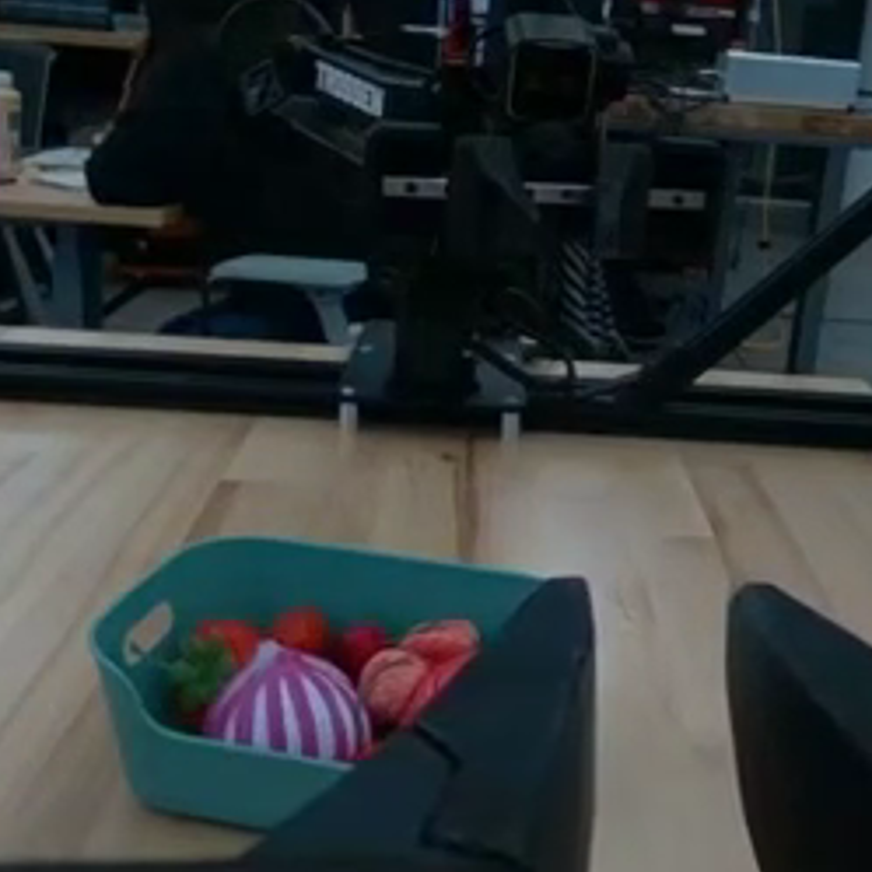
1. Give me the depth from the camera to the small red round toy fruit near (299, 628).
Approx. 16.6 inches
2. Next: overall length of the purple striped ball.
Approx. 2.0 inches
